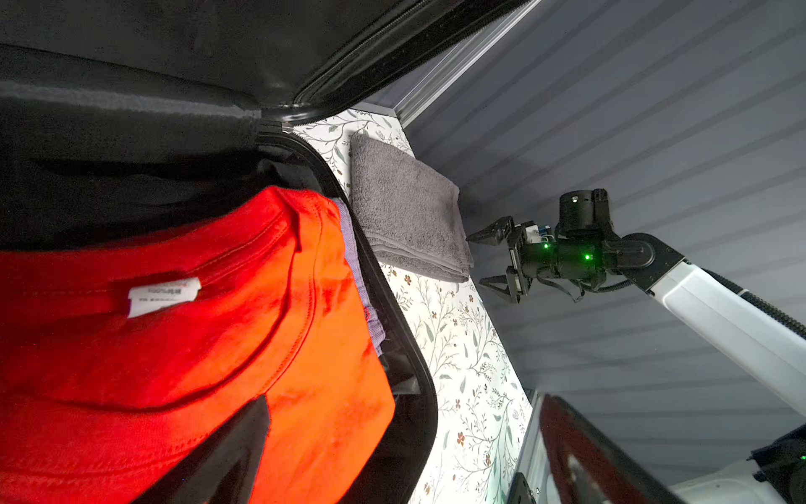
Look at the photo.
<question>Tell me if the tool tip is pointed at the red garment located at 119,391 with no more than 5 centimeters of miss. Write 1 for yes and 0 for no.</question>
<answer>0</answer>
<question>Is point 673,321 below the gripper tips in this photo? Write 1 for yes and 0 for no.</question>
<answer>0.</answer>
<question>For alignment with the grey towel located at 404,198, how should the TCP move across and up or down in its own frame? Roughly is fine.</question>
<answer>1 centimeter to the right and 6 centimeters down.</answer>
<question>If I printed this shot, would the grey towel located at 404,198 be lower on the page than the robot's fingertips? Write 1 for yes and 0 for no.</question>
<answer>0.</answer>
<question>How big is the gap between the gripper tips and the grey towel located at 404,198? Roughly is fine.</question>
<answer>44 centimeters.</answer>
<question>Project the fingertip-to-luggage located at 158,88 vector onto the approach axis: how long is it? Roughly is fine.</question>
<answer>15 centimeters.</answer>
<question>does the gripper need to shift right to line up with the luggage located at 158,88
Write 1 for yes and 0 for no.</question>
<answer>0</answer>
